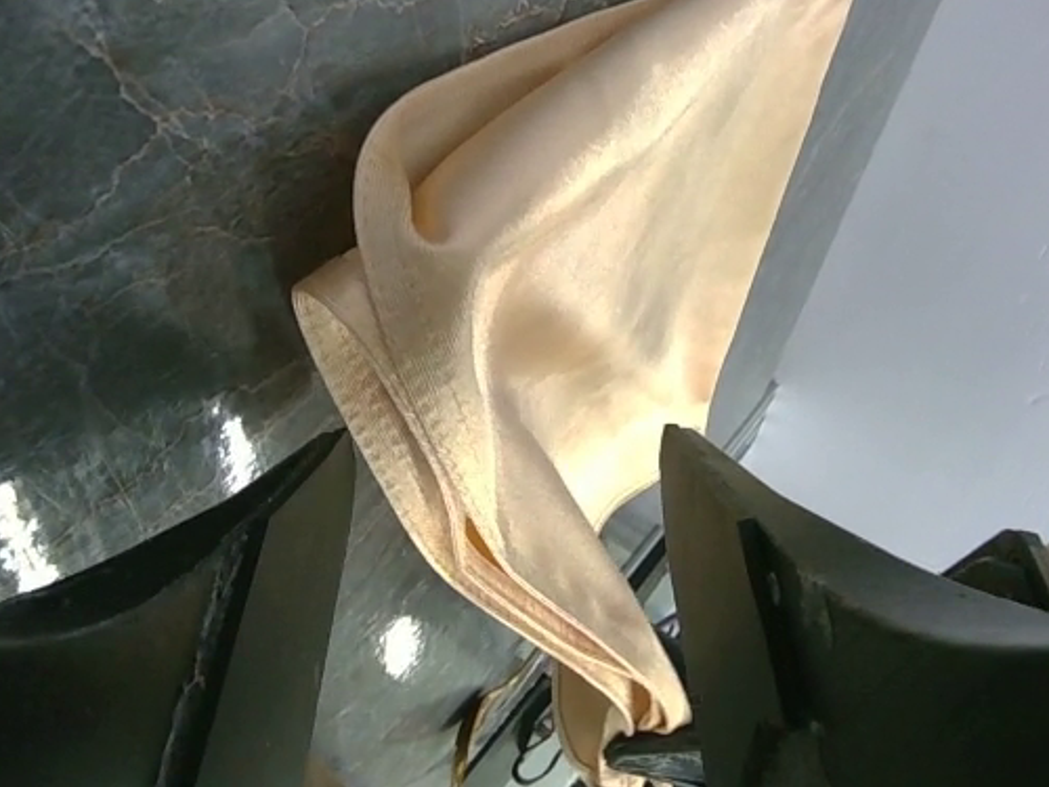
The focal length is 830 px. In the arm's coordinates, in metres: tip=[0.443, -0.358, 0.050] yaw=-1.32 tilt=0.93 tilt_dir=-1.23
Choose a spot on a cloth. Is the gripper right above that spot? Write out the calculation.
Cloth: pixel (565, 202)
Going straight down, the gripper lands at: (504, 444)
Error right in the image ≈ 0.040 m
Error up in the image ≈ 0.023 m
Image right, in the arm's axes = (cos(yaw), sin(yaw)) = (cos(-1.32), sin(-1.32)) = (0.248, -0.969)
Image up, in the arm's axes = (-sin(yaw), cos(yaw)) = (0.969, 0.248)
Move = error right × image right + error up × image up = 0.040 × (0.248, -0.969) + 0.023 × (0.969, 0.248) = (0.032, -0.033) m
Target = tip + move = (0.443, -0.358) + (0.032, -0.033) = (0.475, -0.391) m
Distance to move = √(0.032² + (-0.033)²) = 0.046 m
Lined up (within 0.02 m)? 0.046 ≥ 0.02, so no
